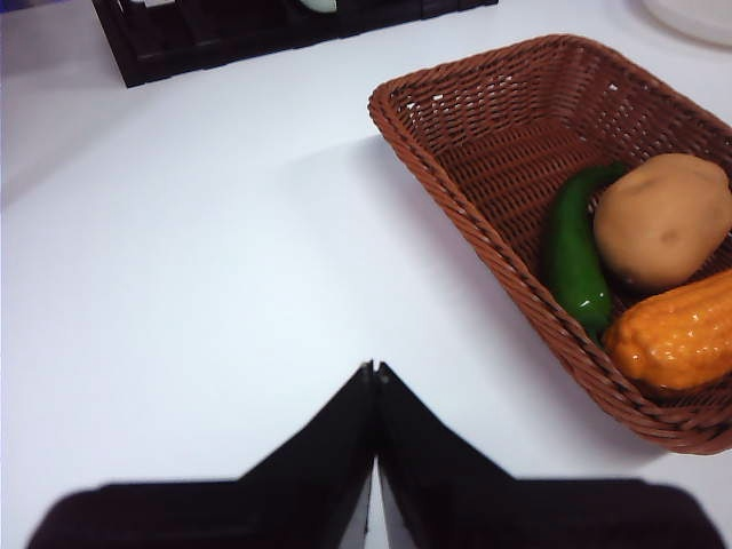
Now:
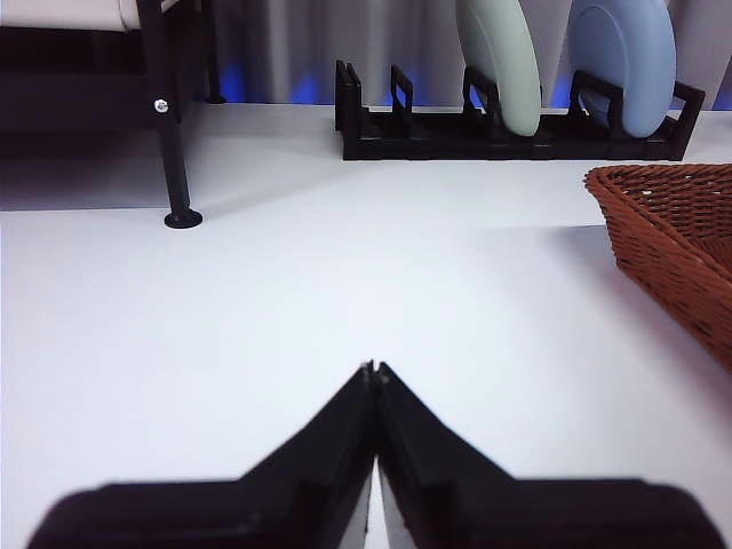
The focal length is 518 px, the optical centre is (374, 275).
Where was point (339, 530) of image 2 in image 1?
on the gripper
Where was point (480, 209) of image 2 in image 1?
[286, 131]
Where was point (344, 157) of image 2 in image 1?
[126, 83]
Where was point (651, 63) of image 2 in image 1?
out of view
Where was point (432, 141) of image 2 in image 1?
[224, 40]
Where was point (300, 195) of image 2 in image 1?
[79, 157]
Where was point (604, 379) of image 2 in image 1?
[400, 329]
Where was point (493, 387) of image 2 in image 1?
[298, 369]
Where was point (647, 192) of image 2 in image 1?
[439, 97]
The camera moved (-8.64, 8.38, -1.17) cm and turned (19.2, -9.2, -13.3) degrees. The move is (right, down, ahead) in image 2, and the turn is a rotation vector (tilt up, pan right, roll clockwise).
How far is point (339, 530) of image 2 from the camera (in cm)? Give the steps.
Same point in image 1: it moves with the camera, so can't triangulate
Depth ≈ 8.2 cm
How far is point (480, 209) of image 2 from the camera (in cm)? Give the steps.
Same point in image 1: (286, 131)
Lens distortion: small
Corrected for the turn = (286, 131) rotated by (-19.2, 9.2, 13.3) degrees = (386, 302)
Parallax in x = 386 − 480 = -94 px
Pixels from centre = 386 − 374 = 12 px
Depth = (focal length × move right − pixels from centre × move ahead) ÷ parallax = (518 × (-8.64) − 12 × (-1.17)) ÷ (-94) = (-4475.52 − (-14.04)) ÷ (-94) = -4461.48 ÷ (-94) = 47.5 cm
